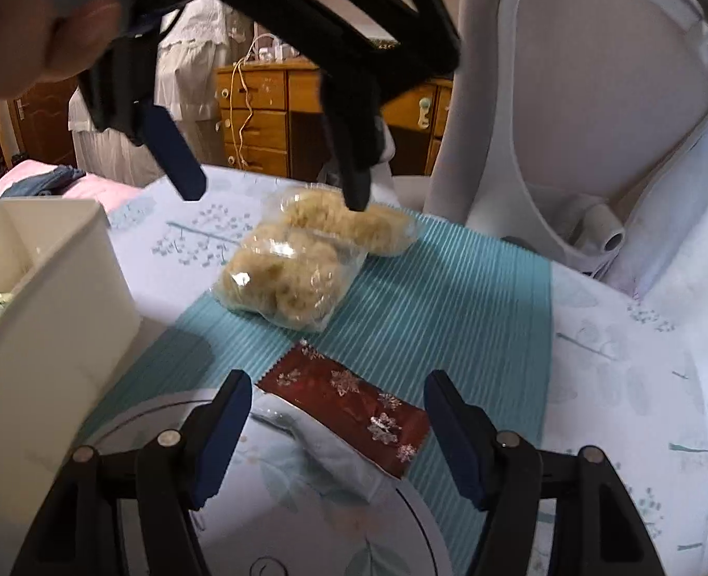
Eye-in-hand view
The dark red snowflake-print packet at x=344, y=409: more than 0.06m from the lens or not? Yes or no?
Yes.
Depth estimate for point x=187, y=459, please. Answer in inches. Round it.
About 3in.
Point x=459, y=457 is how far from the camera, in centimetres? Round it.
About 8cm.
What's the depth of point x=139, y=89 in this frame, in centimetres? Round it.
About 10cm.
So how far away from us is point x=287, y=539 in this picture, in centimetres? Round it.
About 11cm.
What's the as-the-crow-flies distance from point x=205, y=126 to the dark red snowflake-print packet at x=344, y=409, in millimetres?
About 1385mm.
